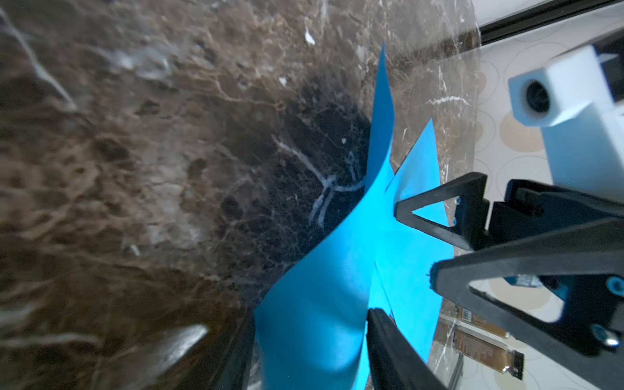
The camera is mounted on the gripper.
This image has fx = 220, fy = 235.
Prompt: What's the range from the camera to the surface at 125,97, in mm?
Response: 65 millimeters or so.

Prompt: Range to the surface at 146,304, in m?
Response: I'd estimate 0.07 meters.

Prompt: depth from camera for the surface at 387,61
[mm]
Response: 180 millimeters, roughly.

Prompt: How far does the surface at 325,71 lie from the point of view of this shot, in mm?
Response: I'd say 127 millimeters.

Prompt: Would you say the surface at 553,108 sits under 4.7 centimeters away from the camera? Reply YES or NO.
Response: NO

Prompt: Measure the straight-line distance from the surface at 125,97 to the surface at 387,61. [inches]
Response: Roughly 7 inches.

